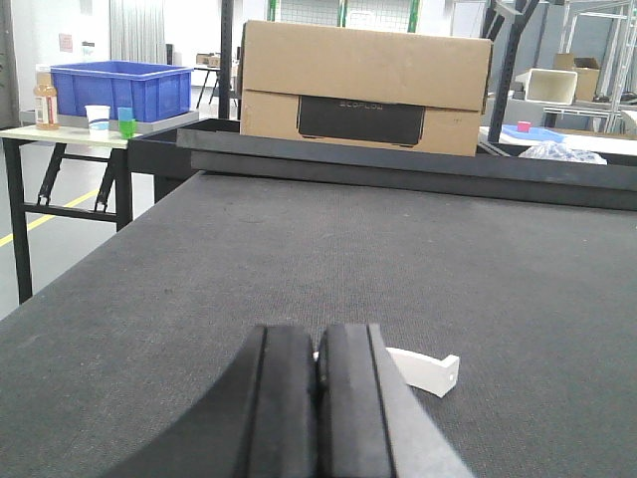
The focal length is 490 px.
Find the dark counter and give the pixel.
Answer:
[300, 250]

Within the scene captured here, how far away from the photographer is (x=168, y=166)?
136.0 centimetres

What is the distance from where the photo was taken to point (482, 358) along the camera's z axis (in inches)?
16.86

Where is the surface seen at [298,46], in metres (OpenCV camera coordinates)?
(-0.016, -0.319, 0.918)

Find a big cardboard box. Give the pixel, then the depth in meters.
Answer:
(363,85), 0.930 meters

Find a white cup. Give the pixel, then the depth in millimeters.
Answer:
(98, 118), 1412 millimeters

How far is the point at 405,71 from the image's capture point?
92.4cm

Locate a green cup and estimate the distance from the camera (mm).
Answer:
[126,128], 1400 mm

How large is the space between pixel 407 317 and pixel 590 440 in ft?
0.605

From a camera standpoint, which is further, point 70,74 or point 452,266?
point 70,74

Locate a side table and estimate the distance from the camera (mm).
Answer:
[61,134], 1391 mm

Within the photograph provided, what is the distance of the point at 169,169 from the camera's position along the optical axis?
1363mm

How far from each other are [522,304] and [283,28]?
666 millimetres

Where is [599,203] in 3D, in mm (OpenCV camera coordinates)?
(571, -27, 966)

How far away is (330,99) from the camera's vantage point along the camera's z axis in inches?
37.15

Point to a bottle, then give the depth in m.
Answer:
(46,100), 1.398 m

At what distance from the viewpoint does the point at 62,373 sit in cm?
37.3

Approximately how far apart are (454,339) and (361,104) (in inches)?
23.28

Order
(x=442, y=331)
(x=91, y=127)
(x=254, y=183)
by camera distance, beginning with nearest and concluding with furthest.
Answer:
(x=442, y=331) < (x=254, y=183) < (x=91, y=127)

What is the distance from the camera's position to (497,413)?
14.22 inches

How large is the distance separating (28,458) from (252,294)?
25.2cm

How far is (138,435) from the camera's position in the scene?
32.1 cm

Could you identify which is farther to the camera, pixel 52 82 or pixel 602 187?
pixel 52 82
